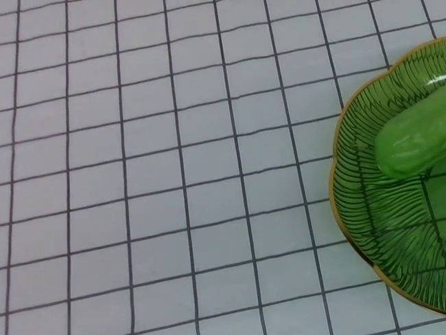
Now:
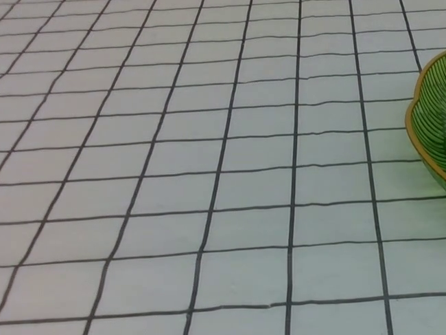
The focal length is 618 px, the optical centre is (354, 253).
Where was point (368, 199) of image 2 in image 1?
[309, 246]
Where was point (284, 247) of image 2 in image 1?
[256, 307]
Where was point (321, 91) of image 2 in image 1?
[253, 115]
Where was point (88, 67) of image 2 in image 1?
[37, 101]
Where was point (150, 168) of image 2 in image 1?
[133, 231]
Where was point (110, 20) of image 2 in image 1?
[31, 23]
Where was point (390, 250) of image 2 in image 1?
[331, 300]
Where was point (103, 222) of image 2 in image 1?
[115, 296]
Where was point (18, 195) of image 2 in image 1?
[38, 276]
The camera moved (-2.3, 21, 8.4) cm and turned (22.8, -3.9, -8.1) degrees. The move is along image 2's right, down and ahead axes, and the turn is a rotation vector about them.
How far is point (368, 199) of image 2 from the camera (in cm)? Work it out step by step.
Same point in image 1: (309, 246)
Lens distortion: small
Corrected for the turn = (309, 246) rotated by (-22.8, 3.9, 8.1) degrees = (333, 500)
Shift in y = 500 - 199 = 301 px
Pixels from centre = 500 - 253 = 247 px
Depth = (focal length * move down - pixels from centre * move ahead) / shift = (618 * 21 - 247 * 8.4) / 301 = (12978 - 2074.8) / 301 = 10903.2 / 301 = 36.2 cm
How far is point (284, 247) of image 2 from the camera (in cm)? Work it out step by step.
Same point in image 1: (256, 307)
Lens distortion: small
Corrected for the turn = (256, 307) rotated by (-22.8, 3.9, 8.1) degrees = (264, 562)
Shift in y = 562 - 247 = 315 px
Pixels from centre = 562 - 253 = 309 px
Depth = (focal length * move down - pixels from centre * move ahead) / shift = (618 * 21 - 309 * 8.4) / 315 = (12978 - 2595.6) / 315 = 10382.4 / 315 = 33.0 cm
